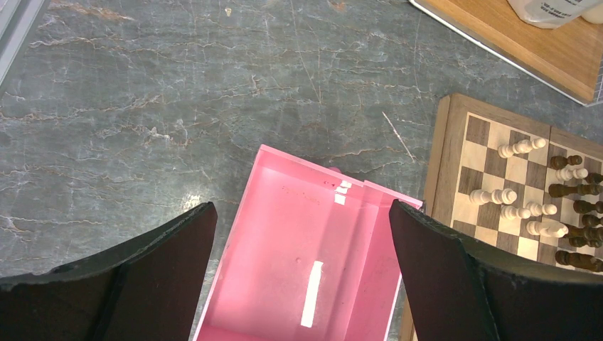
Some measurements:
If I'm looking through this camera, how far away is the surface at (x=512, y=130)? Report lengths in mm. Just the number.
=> 364
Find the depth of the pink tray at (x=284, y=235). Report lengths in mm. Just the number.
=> 307
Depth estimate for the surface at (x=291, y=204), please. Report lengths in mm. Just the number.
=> 312
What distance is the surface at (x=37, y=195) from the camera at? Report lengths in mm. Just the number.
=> 264
